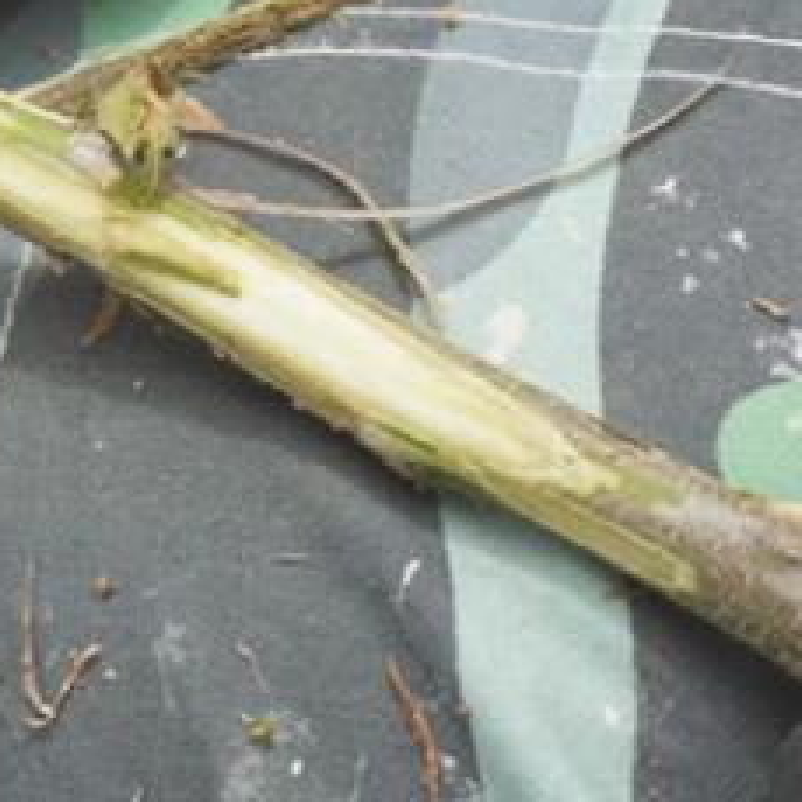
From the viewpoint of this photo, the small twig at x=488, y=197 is 605 millimeters away.
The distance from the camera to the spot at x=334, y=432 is 590 millimeters.
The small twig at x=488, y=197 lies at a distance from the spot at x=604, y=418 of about 40 millimeters.
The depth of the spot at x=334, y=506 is 586 millimeters.
